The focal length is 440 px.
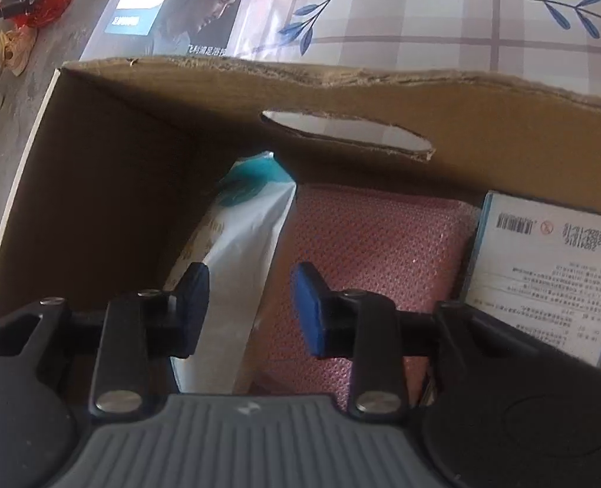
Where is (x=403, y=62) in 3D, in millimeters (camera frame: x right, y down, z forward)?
(65, -107, 247)

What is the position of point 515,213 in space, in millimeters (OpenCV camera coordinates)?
(93, -10, 176)

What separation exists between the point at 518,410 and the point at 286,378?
6.16 inches

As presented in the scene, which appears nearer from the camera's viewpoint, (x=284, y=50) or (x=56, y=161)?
(x=56, y=161)

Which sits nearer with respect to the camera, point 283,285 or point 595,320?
point 595,320

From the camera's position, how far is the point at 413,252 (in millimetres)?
185

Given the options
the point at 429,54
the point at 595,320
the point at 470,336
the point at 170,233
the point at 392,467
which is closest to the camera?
the point at 392,467

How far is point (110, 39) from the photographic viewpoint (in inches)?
18.98

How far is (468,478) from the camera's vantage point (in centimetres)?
4.7

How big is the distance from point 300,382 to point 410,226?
8.7 centimetres

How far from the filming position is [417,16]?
24.4 cm

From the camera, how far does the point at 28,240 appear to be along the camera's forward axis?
19.1 centimetres

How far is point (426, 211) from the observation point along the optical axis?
7.29 inches

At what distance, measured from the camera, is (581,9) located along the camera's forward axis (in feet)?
0.628

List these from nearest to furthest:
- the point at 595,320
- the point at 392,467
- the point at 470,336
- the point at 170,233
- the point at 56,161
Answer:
the point at 392,467 → the point at 470,336 → the point at 595,320 → the point at 56,161 → the point at 170,233

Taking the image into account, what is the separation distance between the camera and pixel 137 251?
25.0 cm

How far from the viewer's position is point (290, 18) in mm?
300

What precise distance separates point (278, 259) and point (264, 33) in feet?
0.658

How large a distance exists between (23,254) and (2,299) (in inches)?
1.03

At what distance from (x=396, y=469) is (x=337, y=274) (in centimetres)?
15.1

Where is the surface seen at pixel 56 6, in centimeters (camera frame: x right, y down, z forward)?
(-103.0, -98.3, 147.1)

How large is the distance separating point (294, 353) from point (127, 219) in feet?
0.393

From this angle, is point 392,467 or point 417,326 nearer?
point 392,467
